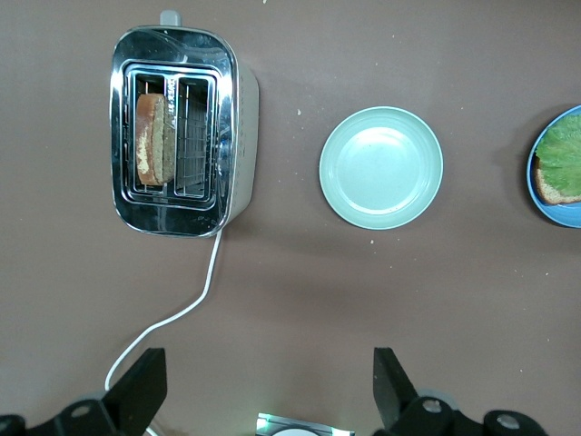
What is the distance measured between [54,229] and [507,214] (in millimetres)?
811

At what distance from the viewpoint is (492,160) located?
0.58 m

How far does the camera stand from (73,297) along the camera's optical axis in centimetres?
67.3

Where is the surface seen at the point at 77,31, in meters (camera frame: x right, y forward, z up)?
(-0.355, 0.573, 0.313)

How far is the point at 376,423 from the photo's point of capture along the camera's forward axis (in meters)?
0.69

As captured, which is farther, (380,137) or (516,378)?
(516,378)

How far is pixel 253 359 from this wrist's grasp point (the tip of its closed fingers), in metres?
0.56

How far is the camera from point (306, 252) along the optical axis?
0.63 meters

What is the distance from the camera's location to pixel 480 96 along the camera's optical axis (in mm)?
561

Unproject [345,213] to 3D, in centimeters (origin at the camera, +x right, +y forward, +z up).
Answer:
(8.7, 59.4, 1.5)

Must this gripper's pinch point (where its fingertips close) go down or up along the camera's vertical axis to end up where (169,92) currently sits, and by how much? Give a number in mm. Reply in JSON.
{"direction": "up", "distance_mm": 213}

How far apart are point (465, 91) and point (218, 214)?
1.438 feet

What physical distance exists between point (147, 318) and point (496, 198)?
669 mm

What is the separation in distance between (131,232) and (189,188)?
0.25m

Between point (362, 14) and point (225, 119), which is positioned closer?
point (225, 119)

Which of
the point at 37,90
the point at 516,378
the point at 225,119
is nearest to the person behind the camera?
the point at 225,119

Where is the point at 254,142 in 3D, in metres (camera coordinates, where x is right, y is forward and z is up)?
(-0.062, 0.557, 0.126)

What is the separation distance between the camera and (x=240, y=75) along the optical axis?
0.42m

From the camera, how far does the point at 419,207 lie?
0.58m

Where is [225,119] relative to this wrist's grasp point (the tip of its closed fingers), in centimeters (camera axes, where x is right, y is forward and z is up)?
(-6.9, 24.6, 18.2)

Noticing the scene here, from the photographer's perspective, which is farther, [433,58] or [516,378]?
[516,378]

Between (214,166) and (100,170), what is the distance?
1.036 ft

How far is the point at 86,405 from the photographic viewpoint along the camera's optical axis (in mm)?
105

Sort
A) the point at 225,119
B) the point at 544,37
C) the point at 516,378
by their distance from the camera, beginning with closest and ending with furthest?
the point at 225,119 → the point at 544,37 → the point at 516,378

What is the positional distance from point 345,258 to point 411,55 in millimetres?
350

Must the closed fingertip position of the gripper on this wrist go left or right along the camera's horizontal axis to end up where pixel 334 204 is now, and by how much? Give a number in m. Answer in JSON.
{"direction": "right", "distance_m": 0.079}

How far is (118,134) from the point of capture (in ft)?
1.37
